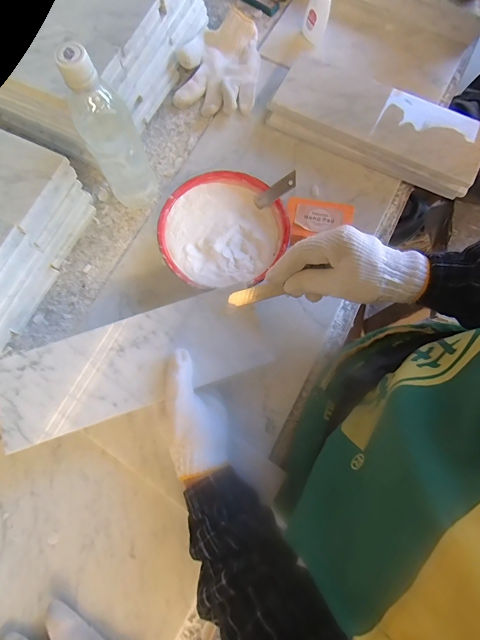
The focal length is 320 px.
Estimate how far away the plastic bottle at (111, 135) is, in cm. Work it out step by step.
Endpoints: (61, 46), (149, 204)
True size ≈ 22.0 cm
Size in the image = √((149 − 61)² + (204 − 46)²) = 181 px
Distance = focal length × true size / size in the image = 320 × 22.0 / 181 = 38.9 cm
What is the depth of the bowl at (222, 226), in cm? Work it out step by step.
Endpoints: (156, 229), (290, 229)
True size ≈ 18.3 cm
Size in the image = 290 − 156 = 134 px
Distance = focal length × true size / size in the image = 320 × 18.3 / 134 = 43.7 cm
